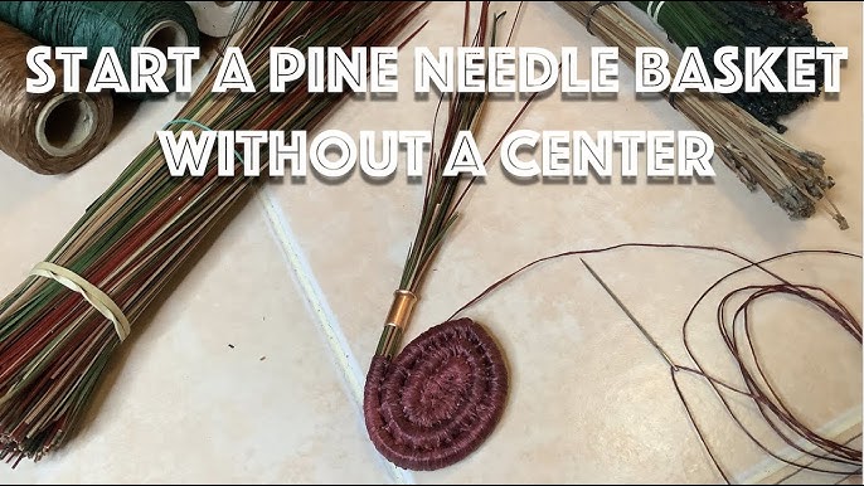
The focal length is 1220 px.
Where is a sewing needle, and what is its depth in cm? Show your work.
Position in the image: (630, 316)
Endpoints: (579, 258), (675, 369)
Apparent span = sqrt((675 - 579)**2 + (369 - 258)**2) = 147 px
Actual span ~ 4.9 cm
Distance = focal length * actual span / apparent span = 1220 * 4.9 / 147 = 40.7 cm
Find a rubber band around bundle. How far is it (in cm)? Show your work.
Position in the image: (86, 293)
Endpoints: (40, 262), (130, 326)
Apparent span = sqrt((130 - 40)**2 + (326 - 262)**2) = 110 px
Actual span ~ 3.7 cm
Distance = focal length * actual span / apparent span = 1220 * 3.7 / 110 = 41.0 cm
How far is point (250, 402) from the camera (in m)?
0.41
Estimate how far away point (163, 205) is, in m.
0.42
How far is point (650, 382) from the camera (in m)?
0.40
